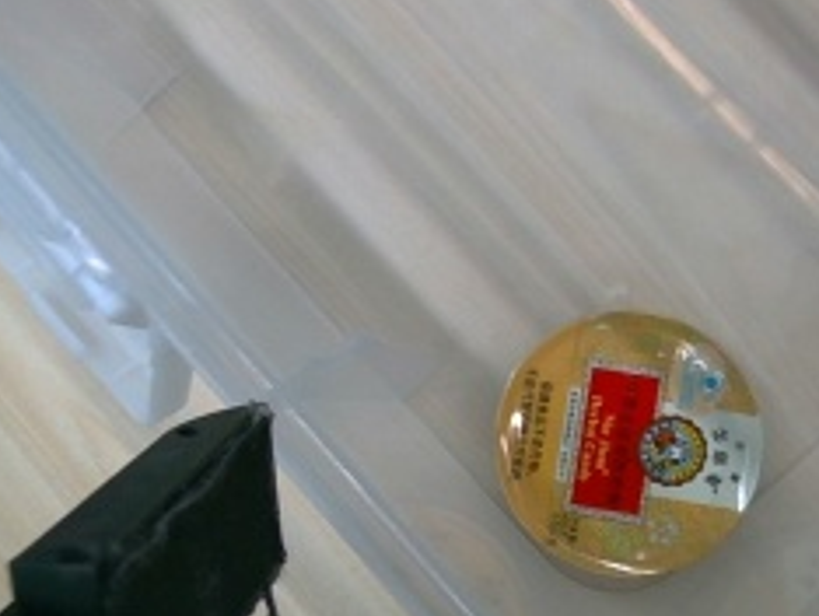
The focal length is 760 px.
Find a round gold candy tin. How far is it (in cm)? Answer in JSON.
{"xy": [628, 414], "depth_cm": 19.6}
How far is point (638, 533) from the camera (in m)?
0.195
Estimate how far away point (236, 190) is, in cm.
22.8
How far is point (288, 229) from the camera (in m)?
0.227
